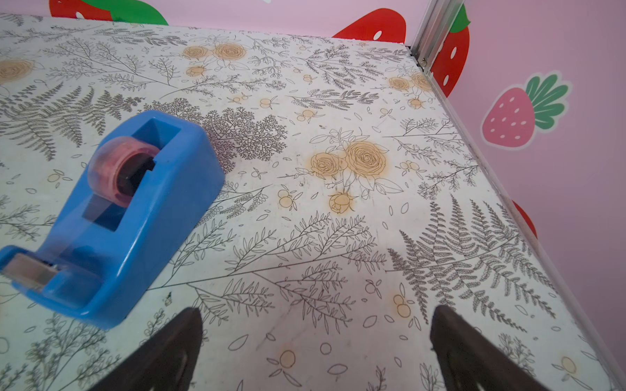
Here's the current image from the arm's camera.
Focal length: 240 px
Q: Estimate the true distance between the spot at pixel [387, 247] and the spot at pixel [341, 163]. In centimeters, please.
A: 8.2 centimeters
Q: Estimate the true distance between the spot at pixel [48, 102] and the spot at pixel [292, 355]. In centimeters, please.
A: 30.0 centimeters
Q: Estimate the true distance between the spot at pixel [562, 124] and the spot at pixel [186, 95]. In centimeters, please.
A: 37.4 centimeters
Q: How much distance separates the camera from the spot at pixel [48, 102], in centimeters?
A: 21.8 centimeters
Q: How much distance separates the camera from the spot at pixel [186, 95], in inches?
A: 9.6 inches
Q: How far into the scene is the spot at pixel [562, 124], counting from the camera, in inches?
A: 8.8 inches
